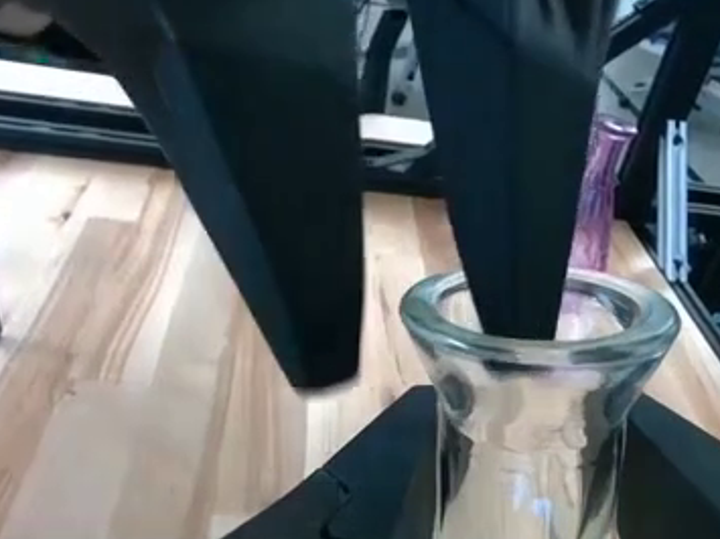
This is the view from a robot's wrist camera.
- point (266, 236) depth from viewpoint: 94 mm.
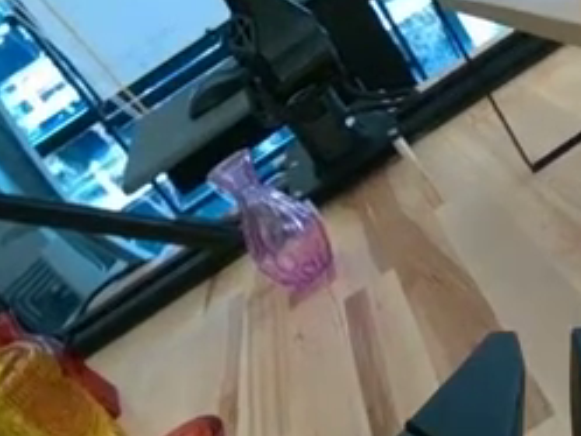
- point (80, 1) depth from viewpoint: 3514 mm.
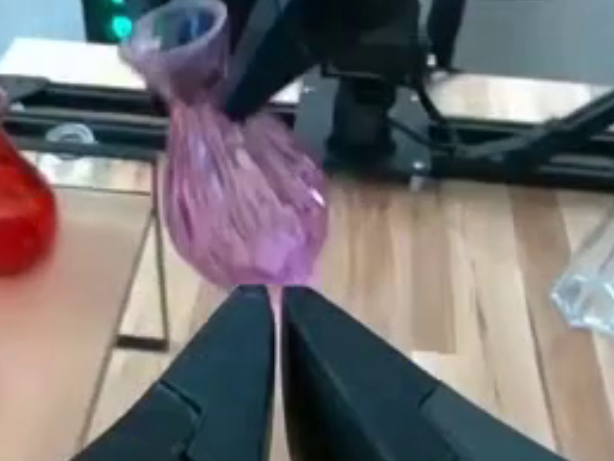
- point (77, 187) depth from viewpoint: 470 mm.
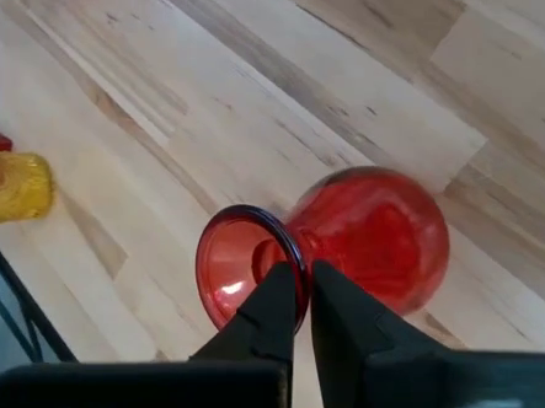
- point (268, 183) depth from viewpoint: 259 mm.
